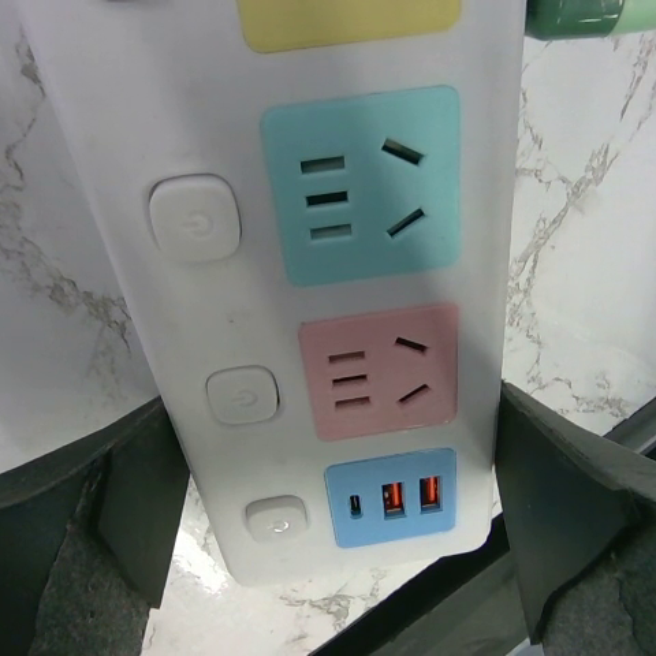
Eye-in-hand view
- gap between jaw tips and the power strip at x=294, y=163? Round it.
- Approx. 3 in
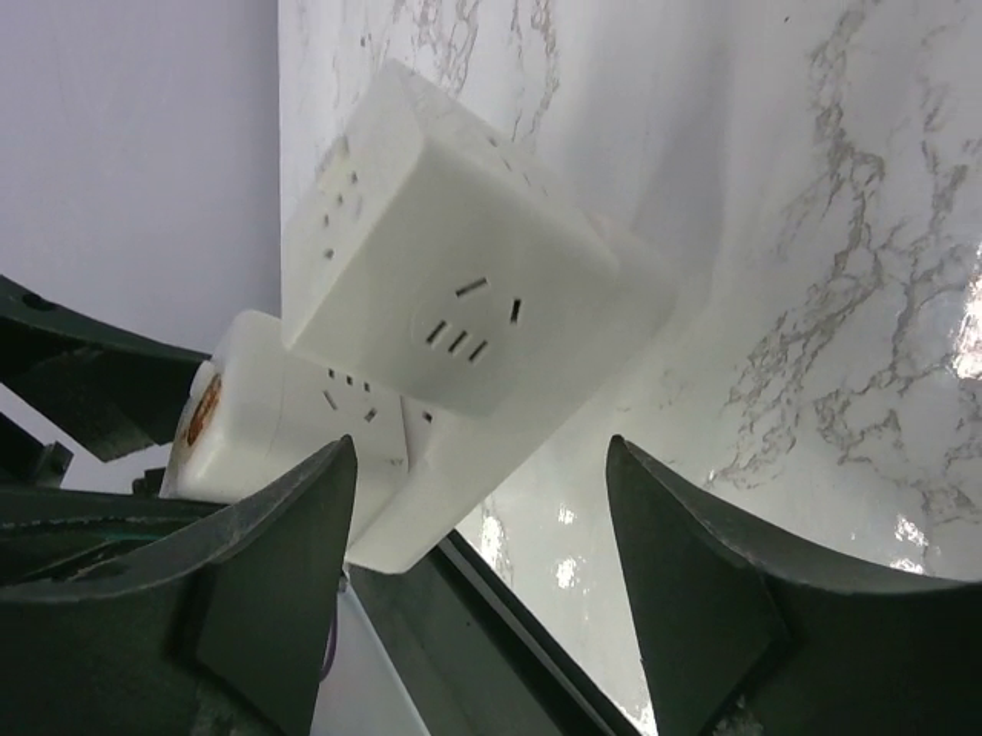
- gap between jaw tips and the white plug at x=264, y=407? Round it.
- Approx. 2 in
